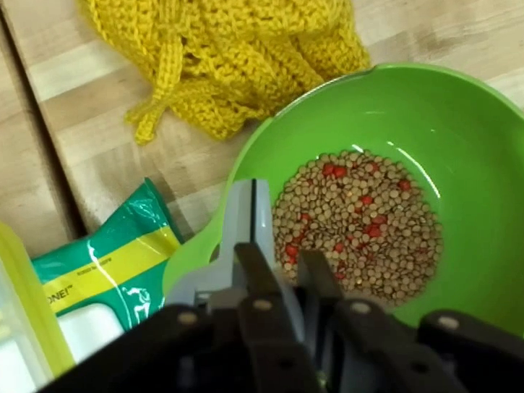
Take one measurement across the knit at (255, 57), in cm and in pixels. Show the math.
Actual size: about 15.9 cm
Edges: (126, 57), (368, 57)
Size in the image = 368 - 126 = 242 px
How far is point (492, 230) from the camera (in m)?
0.333
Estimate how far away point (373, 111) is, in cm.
35.4
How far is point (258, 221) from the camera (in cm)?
19.2
